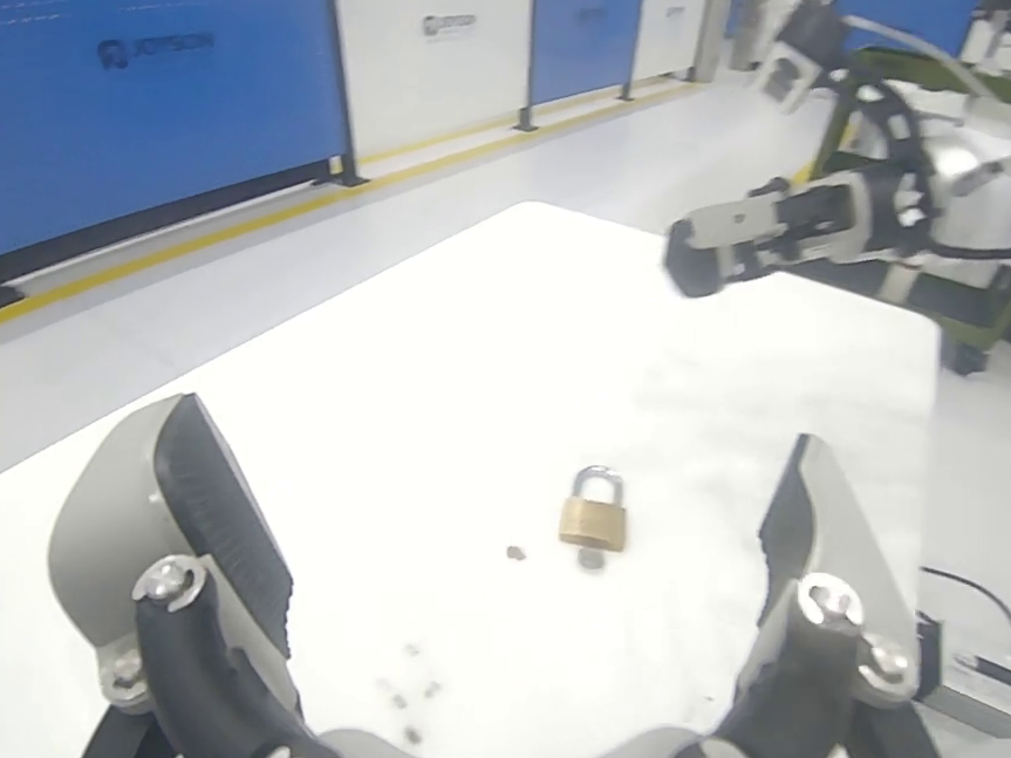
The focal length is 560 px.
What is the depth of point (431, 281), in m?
0.654
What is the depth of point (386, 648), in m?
0.316
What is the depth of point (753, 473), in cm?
44.8
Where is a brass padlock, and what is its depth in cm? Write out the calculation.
Location: (586, 521)
Opposite edges: (564, 502), (625, 511)
Span in the image = √((625 − 564)² + (511 − 502)²) = 62 px
Real span ≈ 4.3 cm
Depth = focal length × real span / span in the image = 560 × 4.3 / 62 = 38.8 cm
